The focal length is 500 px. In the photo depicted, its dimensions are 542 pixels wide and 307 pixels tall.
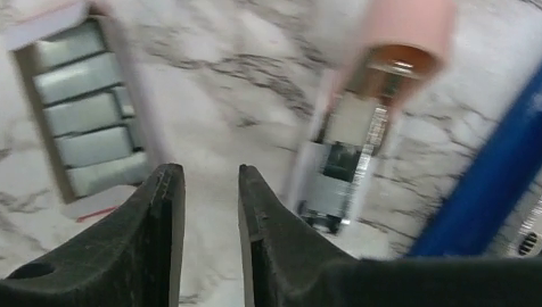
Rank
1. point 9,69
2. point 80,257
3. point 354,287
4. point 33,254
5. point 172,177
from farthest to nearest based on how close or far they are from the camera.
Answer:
point 33,254, point 9,69, point 172,177, point 80,257, point 354,287

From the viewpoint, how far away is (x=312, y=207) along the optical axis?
0.186 metres

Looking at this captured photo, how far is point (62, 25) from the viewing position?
171mm

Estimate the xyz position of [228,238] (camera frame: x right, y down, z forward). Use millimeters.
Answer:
(-18, 35, 208)

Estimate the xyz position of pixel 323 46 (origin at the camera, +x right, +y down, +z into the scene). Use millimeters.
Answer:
(19, -40, 184)

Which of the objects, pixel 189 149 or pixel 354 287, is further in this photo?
pixel 189 149

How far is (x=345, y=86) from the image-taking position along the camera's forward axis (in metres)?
0.151

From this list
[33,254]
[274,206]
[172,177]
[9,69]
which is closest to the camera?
[274,206]

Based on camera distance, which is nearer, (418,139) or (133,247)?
(133,247)

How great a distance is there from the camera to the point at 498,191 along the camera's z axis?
0.183 m

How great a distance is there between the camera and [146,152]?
0.193 m

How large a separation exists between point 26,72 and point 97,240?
0.126 metres

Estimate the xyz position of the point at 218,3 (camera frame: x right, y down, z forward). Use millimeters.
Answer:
(-20, -56, 181)

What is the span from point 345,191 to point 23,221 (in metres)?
0.140

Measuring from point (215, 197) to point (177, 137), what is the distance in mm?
29

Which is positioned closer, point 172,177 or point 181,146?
point 172,177

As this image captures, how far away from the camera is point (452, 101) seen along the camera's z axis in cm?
18.7

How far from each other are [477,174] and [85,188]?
151mm

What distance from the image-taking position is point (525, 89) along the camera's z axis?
183mm

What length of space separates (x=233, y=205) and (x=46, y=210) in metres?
0.083

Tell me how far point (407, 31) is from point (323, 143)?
0.070 m

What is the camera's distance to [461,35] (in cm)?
18.0

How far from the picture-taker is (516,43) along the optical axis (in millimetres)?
180
